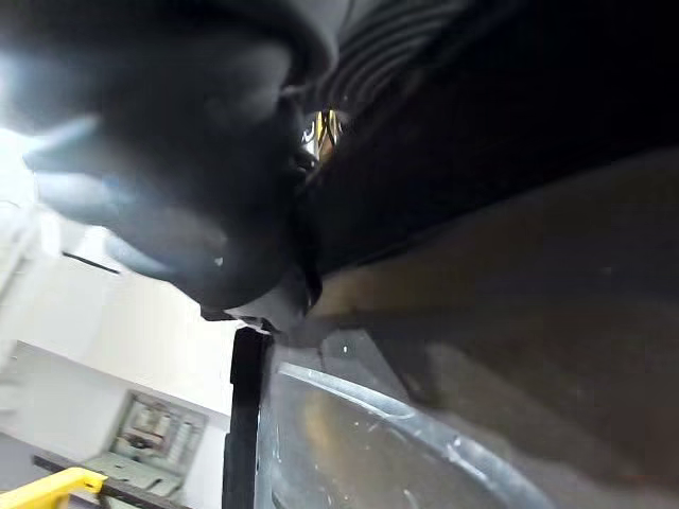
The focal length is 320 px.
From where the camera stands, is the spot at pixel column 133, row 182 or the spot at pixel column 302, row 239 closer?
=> spot at pixel column 133, row 182
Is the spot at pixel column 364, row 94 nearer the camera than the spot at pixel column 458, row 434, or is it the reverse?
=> spot at pixel column 364, row 94
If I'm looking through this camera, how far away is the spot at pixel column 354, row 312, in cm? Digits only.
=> 10.1
